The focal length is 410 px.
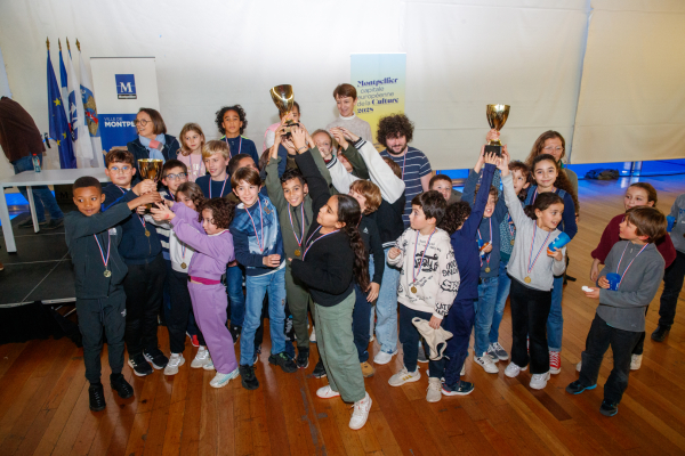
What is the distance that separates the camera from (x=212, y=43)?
589cm

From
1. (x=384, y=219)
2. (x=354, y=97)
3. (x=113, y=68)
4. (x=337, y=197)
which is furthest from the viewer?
(x=113, y=68)

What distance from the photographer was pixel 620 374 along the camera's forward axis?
2416mm

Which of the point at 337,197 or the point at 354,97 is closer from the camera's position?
the point at 337,197

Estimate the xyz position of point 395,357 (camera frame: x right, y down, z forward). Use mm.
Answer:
(407, 994, 3113)

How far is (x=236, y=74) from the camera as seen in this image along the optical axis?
19.9 ft

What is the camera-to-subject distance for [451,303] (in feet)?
7.91

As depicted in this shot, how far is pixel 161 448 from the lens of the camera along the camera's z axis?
229cm

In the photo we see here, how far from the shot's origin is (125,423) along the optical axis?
98.2 inches

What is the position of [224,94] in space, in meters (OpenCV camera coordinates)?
(-1.77, -2.01, 6.09)

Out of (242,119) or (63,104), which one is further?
(63,104)

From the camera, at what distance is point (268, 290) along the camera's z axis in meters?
2.80

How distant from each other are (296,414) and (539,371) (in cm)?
163

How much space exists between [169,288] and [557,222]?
9.03 feet

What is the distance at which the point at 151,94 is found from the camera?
555 cm

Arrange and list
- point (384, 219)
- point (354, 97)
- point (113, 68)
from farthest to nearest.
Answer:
1. point (113, 68)
2. point (354, 97)
3. point (384, 219)

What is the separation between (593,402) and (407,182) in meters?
1.91

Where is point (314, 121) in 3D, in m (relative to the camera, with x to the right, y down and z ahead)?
(-0.45, -1.70, 6.46)

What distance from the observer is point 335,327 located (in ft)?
7.59

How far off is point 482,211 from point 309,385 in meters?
1.65

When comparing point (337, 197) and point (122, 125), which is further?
point (122, 125)

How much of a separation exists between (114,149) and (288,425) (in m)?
2.16

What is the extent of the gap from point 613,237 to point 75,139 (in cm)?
682
